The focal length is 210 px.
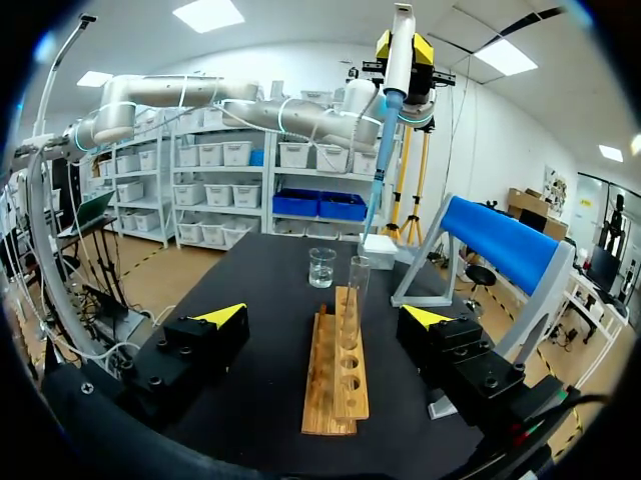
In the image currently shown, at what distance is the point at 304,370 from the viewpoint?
0.278 m

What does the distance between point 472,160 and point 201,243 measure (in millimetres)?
3517

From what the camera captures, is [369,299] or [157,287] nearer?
[369,299]

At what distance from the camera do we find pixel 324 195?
7.635 feet

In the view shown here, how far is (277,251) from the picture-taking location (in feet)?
2.222

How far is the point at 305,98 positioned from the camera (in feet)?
5.500

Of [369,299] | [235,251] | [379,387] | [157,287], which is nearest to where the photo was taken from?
[379,387]

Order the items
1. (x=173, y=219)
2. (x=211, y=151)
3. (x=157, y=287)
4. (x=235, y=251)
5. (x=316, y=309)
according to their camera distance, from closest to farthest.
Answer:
(x=316, y=309)
(x=235, y=251)
(x=157, y=287)
(x=211, y=151)
(x=173, y=219)

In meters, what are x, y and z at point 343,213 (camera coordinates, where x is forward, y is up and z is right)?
(1.881, 0.186, 0.162)

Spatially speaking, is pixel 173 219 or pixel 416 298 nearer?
pixel 416 298

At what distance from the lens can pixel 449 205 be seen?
366mm

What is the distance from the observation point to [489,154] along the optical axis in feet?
7.032

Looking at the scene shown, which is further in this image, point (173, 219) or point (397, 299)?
point (173, 219)

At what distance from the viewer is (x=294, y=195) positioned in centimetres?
224.2

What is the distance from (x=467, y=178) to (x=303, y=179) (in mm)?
2139

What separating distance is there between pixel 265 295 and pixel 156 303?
150.5 cm

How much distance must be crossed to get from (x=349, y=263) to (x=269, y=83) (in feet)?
7.917

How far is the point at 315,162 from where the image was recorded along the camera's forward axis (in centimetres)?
196.5

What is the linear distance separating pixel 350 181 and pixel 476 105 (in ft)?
7.140

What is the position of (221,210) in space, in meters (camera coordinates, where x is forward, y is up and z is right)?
(1.969, 0.242, -1.050)

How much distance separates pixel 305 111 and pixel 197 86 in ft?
1.081

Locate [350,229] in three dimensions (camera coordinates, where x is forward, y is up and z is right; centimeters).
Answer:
(234.0, 5.3, 27.9)

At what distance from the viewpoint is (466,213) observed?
307 mm
